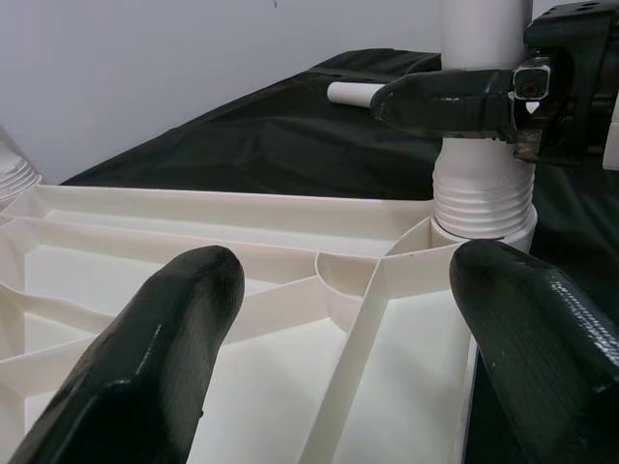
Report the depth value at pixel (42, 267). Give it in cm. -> 31.4
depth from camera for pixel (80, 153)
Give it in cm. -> 46.1
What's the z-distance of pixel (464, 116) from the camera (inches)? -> 6.2
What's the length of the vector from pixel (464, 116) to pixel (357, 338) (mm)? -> 104
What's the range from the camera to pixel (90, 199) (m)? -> 0.359
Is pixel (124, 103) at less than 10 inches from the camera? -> Nope
